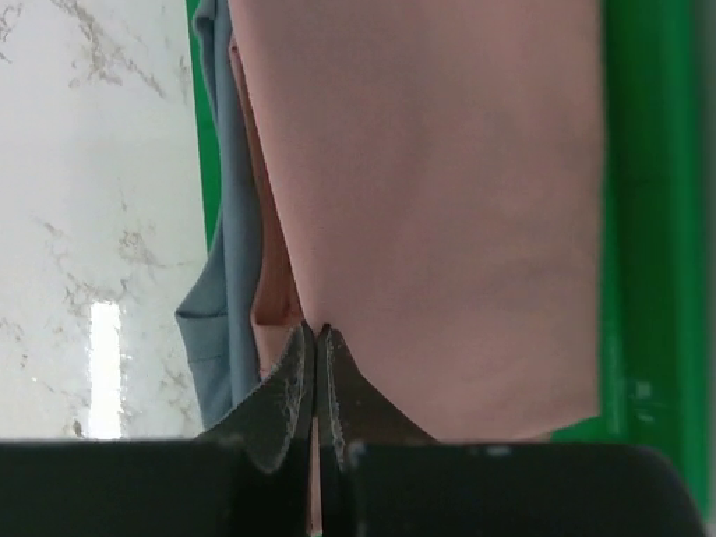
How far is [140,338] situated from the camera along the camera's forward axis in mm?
334

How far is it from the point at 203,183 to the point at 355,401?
203 mm

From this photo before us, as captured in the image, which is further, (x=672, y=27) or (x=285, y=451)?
(x=672, y=27)

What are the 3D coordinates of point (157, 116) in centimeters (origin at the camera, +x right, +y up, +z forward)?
(-12.4, 9.4, 32.8)

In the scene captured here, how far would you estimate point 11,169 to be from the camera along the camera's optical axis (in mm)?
326

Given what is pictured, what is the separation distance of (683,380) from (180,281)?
0.281 m

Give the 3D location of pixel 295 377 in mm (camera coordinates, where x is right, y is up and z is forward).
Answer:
(-12, -21, 106)

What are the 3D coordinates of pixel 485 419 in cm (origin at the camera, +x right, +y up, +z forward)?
(6.2, -7.3, 27.0)

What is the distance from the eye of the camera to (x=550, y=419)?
0.302 metres

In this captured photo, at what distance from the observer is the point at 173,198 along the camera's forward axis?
1.085 ft

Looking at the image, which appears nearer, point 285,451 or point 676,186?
point 285,451

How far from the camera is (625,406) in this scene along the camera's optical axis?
1.067 feet

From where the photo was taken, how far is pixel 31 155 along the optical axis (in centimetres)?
32.6

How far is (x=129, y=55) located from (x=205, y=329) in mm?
186

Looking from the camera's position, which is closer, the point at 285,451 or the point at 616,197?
the point at 285,451

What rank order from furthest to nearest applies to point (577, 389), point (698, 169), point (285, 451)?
point (577, 389), point (698, 169), point (285, 451)

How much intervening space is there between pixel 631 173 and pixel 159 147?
27.4 centimetres

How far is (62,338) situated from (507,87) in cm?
30.2

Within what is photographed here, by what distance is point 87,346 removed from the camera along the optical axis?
0.333 m

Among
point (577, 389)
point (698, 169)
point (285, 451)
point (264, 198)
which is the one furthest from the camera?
point (577, 389)

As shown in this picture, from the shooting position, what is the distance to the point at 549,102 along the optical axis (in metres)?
0.303

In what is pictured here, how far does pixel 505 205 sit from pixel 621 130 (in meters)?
0.091

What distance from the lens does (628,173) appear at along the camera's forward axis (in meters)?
0.311
